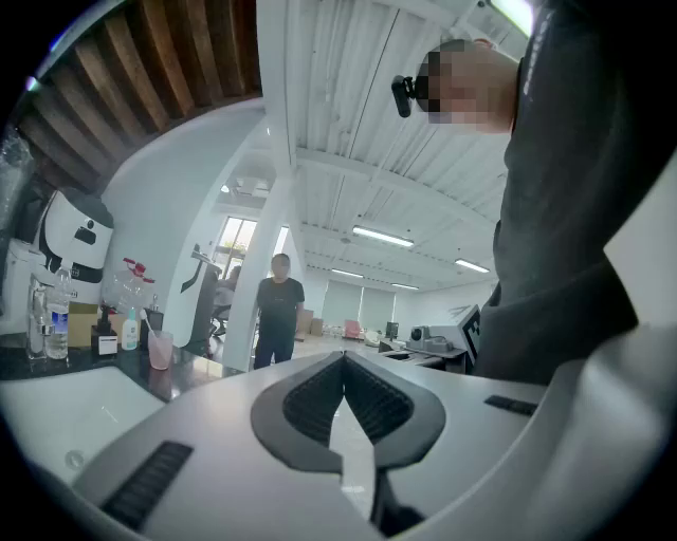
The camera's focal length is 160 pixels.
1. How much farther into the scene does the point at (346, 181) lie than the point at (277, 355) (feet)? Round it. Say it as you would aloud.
Two feet.
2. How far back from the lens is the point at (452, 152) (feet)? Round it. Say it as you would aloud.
Four feet.
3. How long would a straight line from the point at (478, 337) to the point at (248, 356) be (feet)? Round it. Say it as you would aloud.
Six feet.
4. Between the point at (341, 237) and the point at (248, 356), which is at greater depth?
The point at (341, 237).
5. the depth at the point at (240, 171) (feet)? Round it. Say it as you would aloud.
Eight feet.
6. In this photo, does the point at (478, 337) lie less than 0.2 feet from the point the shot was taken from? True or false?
False.
